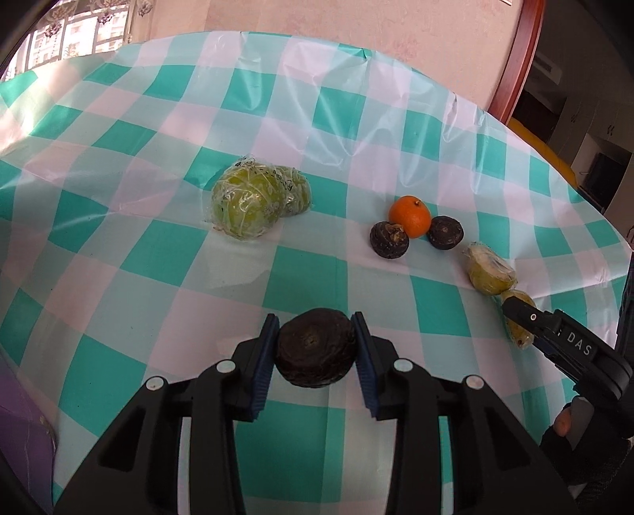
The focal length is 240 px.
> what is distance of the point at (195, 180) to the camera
8.3 in
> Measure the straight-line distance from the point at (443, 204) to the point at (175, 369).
12.3 in
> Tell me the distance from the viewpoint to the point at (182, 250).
6.4 in
